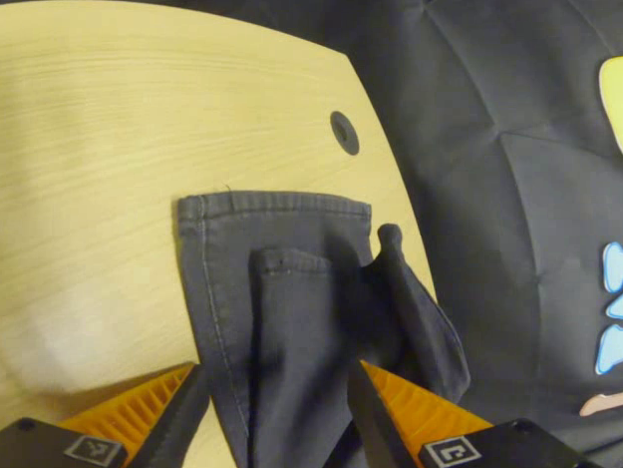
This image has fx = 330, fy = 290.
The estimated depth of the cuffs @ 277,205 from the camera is 229 millimetres.
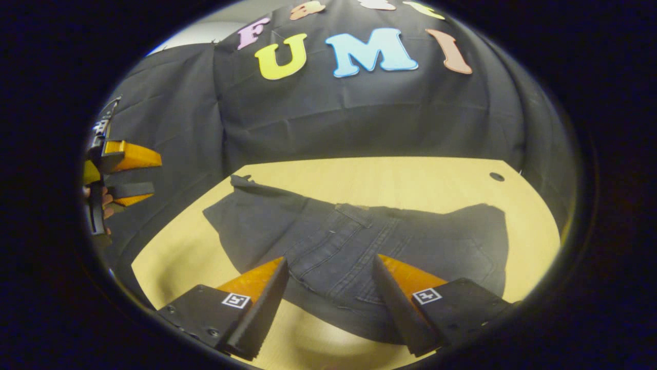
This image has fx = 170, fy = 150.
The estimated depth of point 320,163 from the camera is 597 millimetres.
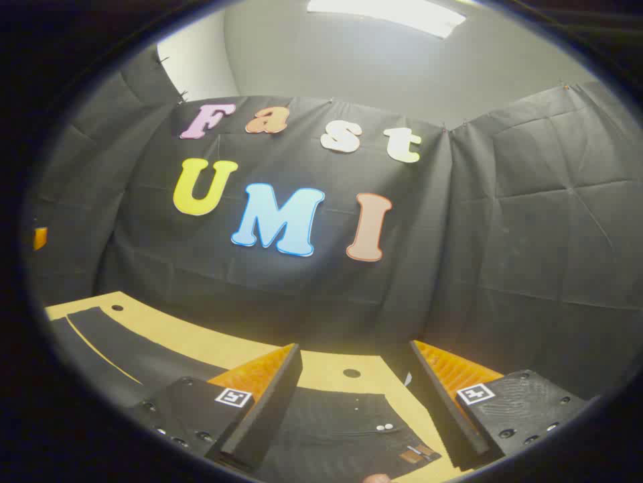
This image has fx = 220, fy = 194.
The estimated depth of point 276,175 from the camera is 875 millimetres.
